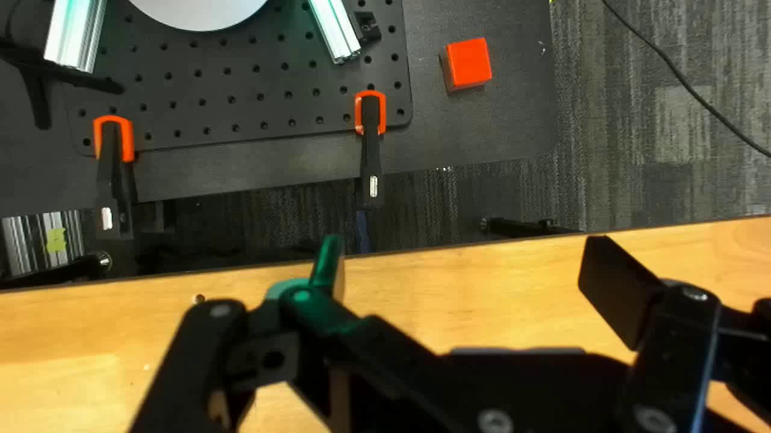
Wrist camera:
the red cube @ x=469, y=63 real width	4.4 centimeters
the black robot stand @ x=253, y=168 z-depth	41.8 centimeters
